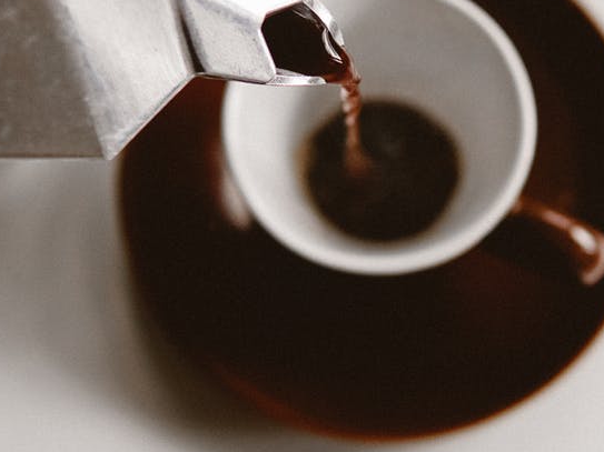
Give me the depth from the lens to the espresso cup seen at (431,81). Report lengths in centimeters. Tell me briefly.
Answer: Roughly 38 centimeters from the viewpoint.
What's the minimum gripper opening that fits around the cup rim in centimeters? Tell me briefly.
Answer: roughly 6 centimeters
